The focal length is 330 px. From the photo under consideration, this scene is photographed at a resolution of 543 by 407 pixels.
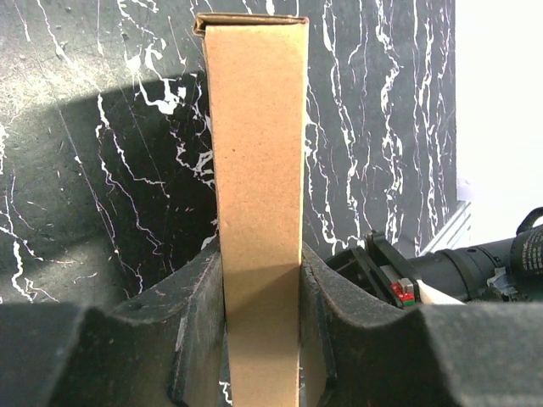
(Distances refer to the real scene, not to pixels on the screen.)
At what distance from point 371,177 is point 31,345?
1.324ft

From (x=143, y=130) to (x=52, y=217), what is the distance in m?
0.072

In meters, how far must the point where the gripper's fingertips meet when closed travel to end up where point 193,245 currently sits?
0.106

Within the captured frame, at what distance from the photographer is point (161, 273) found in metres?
0.228

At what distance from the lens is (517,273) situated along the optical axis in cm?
20.5

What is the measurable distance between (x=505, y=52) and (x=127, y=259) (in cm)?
63.8

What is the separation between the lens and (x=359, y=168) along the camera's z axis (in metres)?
0.382

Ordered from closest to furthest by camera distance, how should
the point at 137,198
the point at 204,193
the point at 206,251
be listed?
the point at 206,251 → the point at 137,198 → the point at 204,193

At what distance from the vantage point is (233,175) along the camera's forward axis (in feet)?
0.348

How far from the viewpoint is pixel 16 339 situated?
0.103ft

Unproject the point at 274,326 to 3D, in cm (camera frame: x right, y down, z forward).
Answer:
(0.4, 4.7, 13.0)

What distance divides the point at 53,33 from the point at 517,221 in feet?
2.517

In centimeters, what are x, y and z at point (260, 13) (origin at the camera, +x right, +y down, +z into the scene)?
(-0.4, -15.0, 25.6)

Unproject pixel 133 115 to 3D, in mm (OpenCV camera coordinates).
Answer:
(-80, -55, 201)

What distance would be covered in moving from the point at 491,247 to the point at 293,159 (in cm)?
20.9

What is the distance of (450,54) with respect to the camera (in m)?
0.526

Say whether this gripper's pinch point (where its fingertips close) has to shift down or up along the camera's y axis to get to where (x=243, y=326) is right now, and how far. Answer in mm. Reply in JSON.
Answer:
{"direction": "down", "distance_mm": 28}

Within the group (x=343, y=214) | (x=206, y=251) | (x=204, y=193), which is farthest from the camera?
(x=343, y=214)

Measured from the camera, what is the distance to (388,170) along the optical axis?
43.0cm

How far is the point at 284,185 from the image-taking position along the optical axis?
108 millimetres

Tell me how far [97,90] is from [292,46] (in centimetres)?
13.9

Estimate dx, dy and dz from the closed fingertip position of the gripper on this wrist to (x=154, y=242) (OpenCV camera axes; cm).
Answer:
(-7.2, 0.6, 7.2)

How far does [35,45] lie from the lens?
164 mm

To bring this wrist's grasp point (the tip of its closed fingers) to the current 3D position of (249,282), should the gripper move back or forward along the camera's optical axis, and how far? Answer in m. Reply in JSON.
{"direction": "back", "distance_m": 0.027}

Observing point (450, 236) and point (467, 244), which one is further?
point (467, 244)

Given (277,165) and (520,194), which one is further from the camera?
(520,194)

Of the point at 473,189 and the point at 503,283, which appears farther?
the point at 473,189
